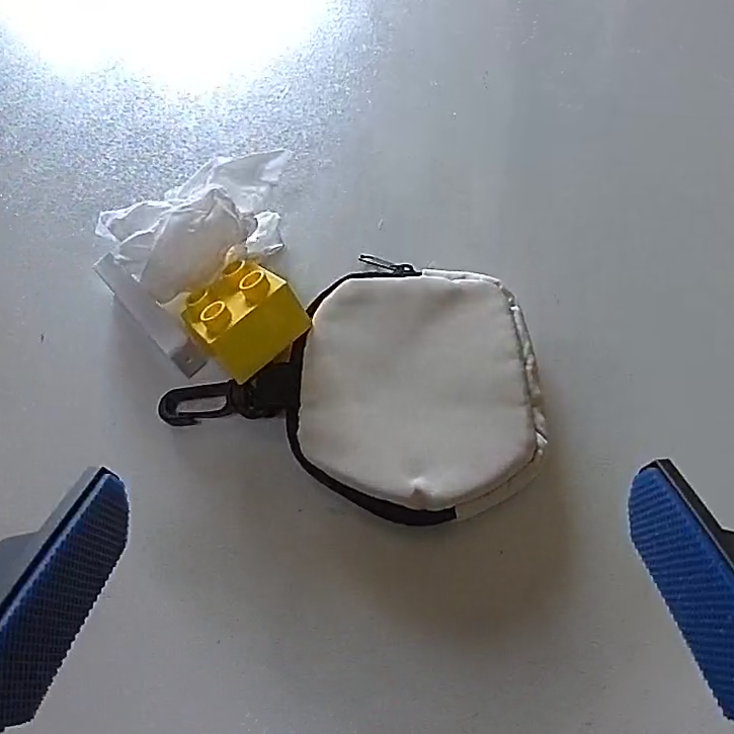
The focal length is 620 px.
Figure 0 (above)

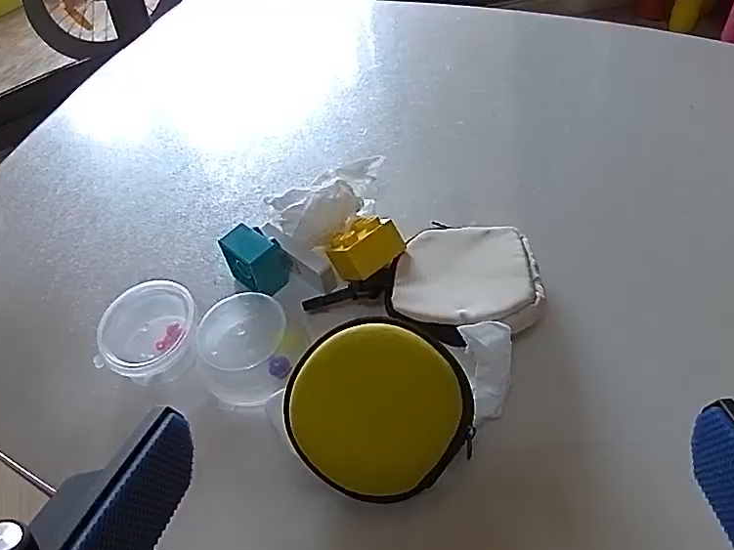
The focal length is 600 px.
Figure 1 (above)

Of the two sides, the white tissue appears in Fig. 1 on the right.
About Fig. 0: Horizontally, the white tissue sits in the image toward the left.
